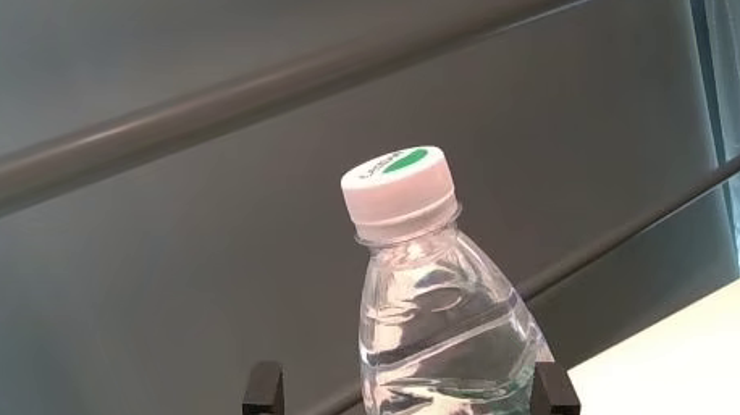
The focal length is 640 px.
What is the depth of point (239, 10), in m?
0.817
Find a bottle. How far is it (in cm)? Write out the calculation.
Location: (449, 339)
Opposite edges: (361, 345), (536, 326)
Size in the image = √((536 - 361)² + (345 - 326)²) = 176 px
Actual size ≈ 5.0 cm
Distance = focal length × actual size / size in the image = 640 × 5.0 / 176 = 18.2 cm
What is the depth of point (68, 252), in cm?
76.3
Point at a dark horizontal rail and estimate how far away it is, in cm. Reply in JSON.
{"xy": [15, 181], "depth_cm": 49.1}
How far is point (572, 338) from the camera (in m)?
1.196
